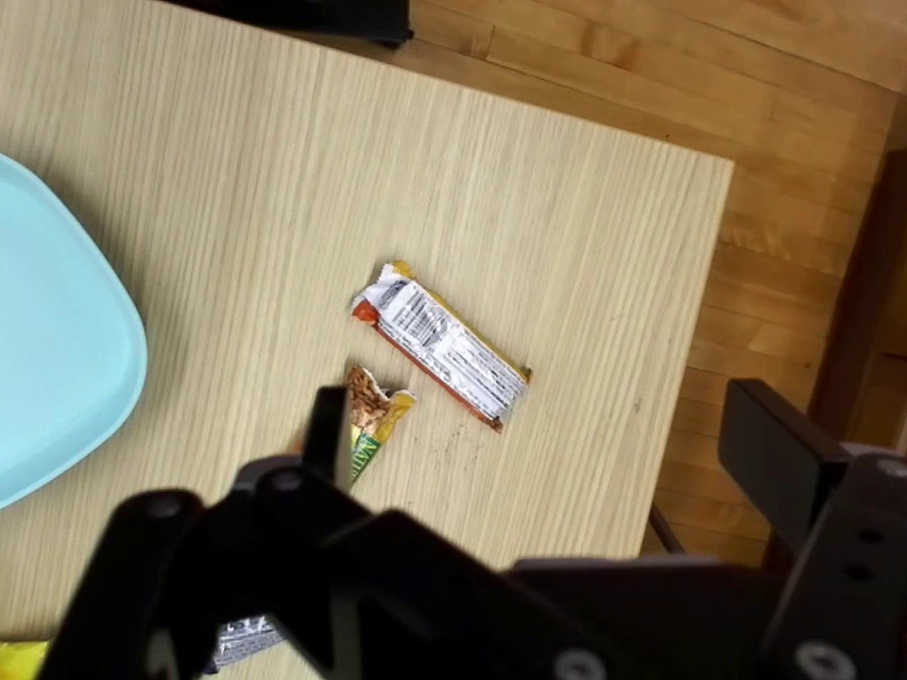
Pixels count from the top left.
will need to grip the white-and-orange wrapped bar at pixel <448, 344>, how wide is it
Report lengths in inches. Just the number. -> 1.5
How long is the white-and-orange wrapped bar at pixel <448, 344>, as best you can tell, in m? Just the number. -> 0.116
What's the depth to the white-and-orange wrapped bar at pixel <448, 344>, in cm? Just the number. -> 41.7
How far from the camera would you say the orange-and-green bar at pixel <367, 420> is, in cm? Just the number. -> 41.5
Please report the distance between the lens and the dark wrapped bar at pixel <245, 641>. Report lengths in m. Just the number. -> 0.428
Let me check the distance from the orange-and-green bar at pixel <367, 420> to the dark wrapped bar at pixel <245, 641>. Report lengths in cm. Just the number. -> 15.9
